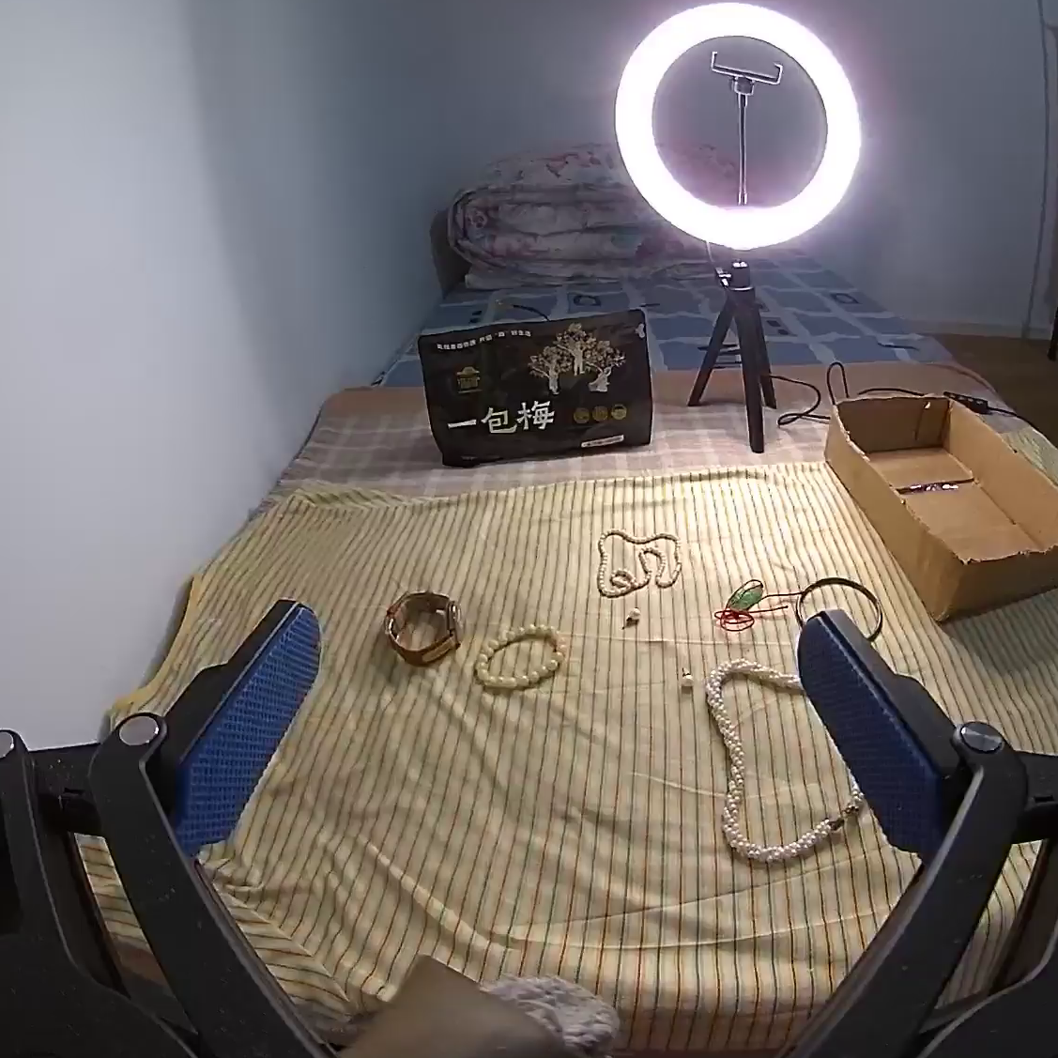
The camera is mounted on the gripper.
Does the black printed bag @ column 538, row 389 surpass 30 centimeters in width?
No
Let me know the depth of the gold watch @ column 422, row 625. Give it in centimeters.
42.1 centimeters
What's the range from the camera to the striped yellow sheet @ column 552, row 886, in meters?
0.244 meters
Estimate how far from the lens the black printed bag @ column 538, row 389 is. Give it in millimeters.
607 millimeters
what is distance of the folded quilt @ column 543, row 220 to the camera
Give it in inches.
50.5 inches
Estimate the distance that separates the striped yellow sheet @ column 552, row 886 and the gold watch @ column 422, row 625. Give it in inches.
8.9 inches
